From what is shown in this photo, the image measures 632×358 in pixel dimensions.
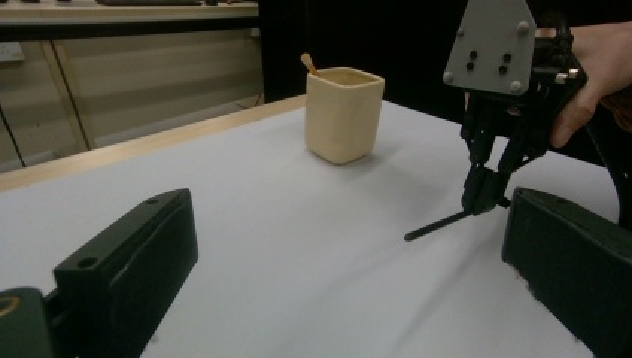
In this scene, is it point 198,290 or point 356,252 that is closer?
point 198,290

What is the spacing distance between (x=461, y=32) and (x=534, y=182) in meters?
0.32

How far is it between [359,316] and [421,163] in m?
0.28

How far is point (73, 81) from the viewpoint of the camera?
1233 millimetres

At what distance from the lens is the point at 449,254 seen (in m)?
0.31

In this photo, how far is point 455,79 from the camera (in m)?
0.22

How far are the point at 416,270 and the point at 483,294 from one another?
0.06 meters

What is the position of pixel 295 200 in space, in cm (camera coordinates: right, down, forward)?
(-2.3, 2.4, 36.8)

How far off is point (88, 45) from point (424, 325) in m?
1.51

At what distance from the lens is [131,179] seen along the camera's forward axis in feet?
1.25

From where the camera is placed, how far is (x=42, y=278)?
256 millimetres

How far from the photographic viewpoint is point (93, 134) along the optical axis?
4.452 feet

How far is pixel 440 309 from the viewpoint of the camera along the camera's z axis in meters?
0.26

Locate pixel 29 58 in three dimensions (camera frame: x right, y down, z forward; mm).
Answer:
(-992, -416, 1109)

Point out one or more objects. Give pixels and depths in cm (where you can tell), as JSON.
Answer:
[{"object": "cup", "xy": [343, 112], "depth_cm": 39.8}, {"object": "black stick", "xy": [440, 224]}]

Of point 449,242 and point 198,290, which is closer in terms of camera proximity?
point 198,290

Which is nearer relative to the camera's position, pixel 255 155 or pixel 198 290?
pixel 198 290

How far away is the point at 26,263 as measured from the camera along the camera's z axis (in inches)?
10.53
